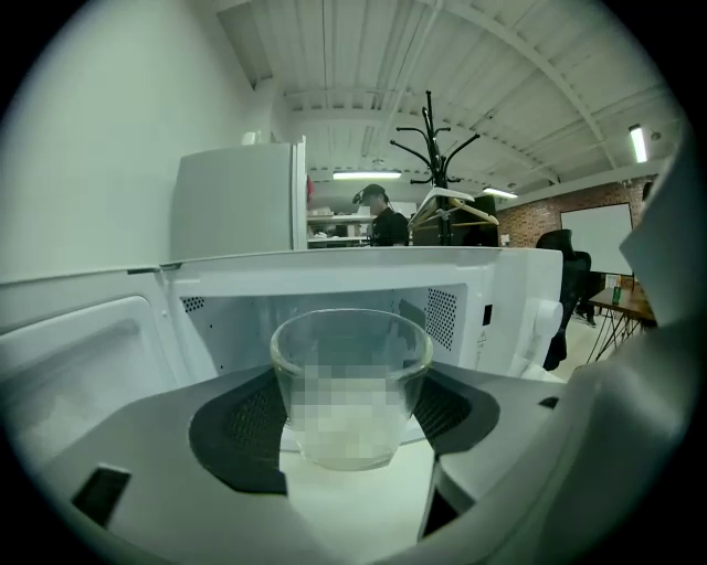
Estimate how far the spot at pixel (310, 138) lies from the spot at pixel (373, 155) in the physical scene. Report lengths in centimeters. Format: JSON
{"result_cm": 114.2}
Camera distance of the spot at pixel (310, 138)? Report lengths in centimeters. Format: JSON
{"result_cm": 204.7}
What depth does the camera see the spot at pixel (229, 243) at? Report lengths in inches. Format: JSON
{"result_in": 20.1}
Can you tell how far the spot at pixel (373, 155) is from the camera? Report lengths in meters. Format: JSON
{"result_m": 2.561}
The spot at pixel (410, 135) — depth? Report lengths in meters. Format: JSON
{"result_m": 1.954}
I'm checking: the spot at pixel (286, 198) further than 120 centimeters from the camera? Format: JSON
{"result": false}
